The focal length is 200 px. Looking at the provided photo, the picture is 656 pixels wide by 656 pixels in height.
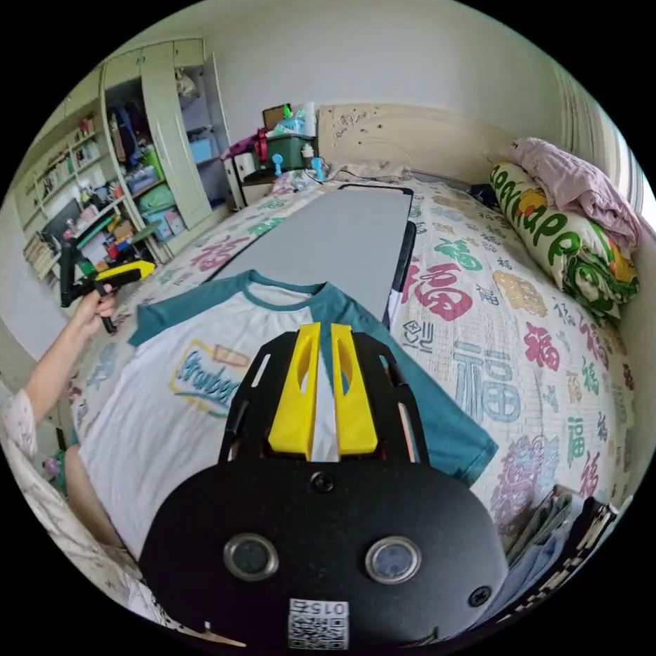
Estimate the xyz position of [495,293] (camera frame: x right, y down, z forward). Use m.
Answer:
(0.629, -0.132, 0.579)

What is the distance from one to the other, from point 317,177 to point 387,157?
915 millimetres

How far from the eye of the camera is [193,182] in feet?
7.82

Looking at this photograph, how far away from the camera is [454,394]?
0.38m

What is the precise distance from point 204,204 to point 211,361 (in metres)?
3.85

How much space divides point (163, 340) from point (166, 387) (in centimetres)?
19.3

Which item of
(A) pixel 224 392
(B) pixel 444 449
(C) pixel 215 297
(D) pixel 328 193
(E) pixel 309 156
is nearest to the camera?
(B) pixel 444 449

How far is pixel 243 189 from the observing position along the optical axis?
218.7cm

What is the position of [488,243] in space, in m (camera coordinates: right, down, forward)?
(0.894, -0.473, 0.826)

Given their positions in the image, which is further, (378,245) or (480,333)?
(378,245)

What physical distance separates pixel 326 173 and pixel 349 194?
3.131ft

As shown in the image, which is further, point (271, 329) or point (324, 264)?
point (324, 264)

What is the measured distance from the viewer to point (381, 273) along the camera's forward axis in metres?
0.64

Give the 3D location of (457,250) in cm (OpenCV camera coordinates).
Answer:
(59.2, -35.8, 75.5)

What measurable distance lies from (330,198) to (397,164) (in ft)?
4.23

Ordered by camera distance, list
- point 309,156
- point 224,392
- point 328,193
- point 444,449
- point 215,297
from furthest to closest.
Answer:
1. point 309,156
2. point 328,193
3. point 215,297
4. point 224,392
5. point 444,449

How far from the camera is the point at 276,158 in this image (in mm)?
1952

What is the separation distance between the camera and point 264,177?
2.05 m

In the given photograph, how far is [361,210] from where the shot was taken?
1.02 m

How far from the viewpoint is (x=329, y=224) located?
0.91m

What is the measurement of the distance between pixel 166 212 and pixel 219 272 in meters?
3.21

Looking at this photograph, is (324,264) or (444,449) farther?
(324,264)

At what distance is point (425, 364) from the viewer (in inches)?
17.19
